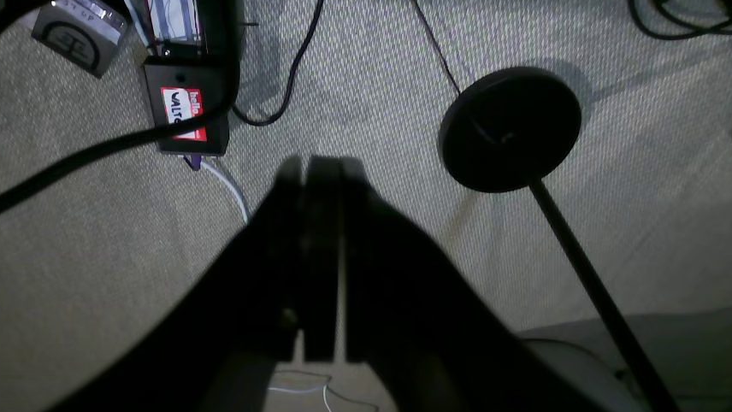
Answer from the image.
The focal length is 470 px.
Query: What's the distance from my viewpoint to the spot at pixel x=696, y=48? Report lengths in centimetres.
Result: The depth is 55 centimetres.
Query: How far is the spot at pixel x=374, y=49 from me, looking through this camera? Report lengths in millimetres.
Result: Around 504 millimetres.
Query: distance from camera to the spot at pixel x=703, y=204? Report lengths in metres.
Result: The spot at pixel x=703, y=204 sits about 0.71 metres away.
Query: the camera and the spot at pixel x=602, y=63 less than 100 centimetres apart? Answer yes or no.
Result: Yes
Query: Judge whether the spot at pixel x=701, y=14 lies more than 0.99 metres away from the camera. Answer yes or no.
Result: No
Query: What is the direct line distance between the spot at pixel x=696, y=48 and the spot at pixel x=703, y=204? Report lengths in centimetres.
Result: My estimate is 27 centimetres.
